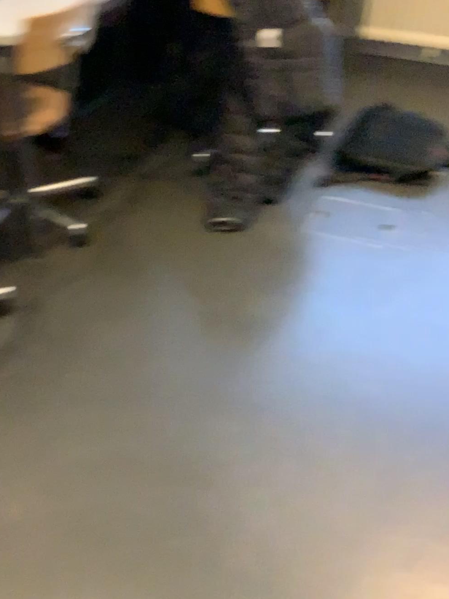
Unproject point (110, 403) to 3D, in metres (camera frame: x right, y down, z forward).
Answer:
(-0.30, 0.27, 1.90)

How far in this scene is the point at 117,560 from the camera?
5.03 ft

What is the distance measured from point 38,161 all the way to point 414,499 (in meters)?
1.69

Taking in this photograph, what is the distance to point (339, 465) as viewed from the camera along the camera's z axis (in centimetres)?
177

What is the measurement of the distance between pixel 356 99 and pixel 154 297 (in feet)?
6.51

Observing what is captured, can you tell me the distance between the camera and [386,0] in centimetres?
389

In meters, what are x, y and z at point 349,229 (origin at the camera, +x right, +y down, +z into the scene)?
(0.45, -0.25, 2.64)

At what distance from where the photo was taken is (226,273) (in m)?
2.40

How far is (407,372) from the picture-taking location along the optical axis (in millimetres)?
2041

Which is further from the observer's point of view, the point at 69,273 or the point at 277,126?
the point at 277,126

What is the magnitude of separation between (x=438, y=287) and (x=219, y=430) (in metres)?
0.95

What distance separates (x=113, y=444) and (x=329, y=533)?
553 millimetres

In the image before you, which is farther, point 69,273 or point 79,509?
point 69,273

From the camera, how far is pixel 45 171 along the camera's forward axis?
2676mm

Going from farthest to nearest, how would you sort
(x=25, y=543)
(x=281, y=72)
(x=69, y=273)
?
1. (x=281, y=72)
2. (x=69, y=273)
3. (x=25, y=543)

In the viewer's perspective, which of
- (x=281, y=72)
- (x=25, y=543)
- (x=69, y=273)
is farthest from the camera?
(x=281, y=72)

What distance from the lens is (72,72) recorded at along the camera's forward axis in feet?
7.04

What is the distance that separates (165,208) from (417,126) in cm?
112

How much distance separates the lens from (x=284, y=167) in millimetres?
2698

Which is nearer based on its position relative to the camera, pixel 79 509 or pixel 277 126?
pixel 79 509

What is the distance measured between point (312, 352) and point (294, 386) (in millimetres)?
155

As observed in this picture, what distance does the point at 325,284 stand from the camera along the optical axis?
2.37m

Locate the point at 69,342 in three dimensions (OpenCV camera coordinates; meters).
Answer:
(-0.45, 0.12, 2.10)
